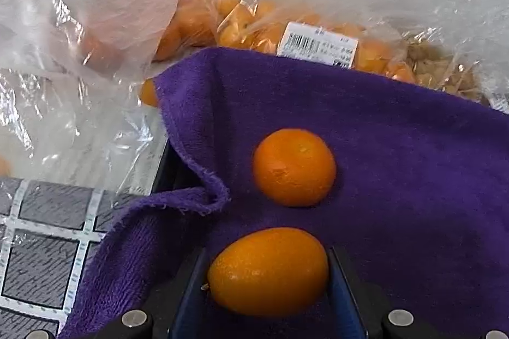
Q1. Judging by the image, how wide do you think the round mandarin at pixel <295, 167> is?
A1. 4.1cm

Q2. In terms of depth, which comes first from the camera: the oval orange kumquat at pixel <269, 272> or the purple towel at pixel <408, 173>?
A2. the oval orange kumquat

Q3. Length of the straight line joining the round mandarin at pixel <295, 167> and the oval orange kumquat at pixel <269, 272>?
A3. 6.2cm

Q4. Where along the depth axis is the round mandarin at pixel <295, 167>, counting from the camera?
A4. 15.2cm

